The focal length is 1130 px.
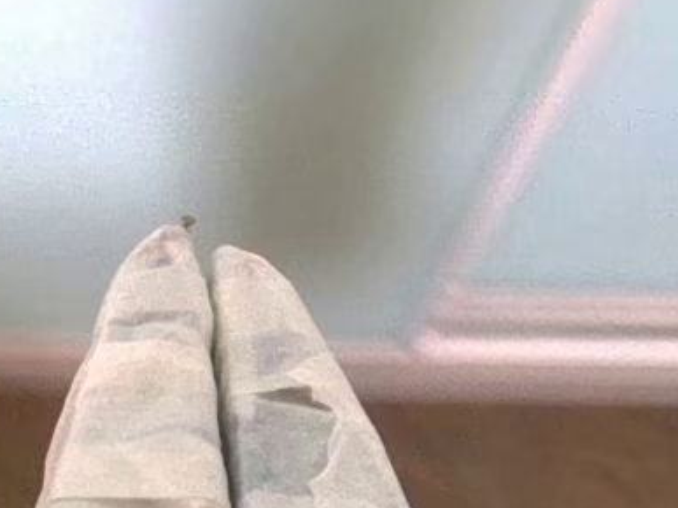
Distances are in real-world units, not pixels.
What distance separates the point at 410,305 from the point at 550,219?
0.143m

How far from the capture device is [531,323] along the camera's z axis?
2.562 ft

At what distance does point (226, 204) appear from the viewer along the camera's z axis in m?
0.600

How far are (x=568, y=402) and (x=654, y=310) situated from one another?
163mm

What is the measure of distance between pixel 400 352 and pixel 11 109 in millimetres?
409

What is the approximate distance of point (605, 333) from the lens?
80.6 centimetres

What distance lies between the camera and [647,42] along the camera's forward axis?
1.592 feet

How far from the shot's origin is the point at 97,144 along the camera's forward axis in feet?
1.761

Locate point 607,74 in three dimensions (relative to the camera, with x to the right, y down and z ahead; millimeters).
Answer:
(105, -73, 504)

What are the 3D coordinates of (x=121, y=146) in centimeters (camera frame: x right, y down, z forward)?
(-10.4, -5.2, 53.8)

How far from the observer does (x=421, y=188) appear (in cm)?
59.2

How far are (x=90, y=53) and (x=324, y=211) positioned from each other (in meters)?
0.189

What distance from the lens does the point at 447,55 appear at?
48.4 cm

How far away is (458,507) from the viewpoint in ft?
2.865

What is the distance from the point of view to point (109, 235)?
0.636 metres

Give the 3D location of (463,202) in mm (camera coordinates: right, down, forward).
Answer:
(60, -26, 612)
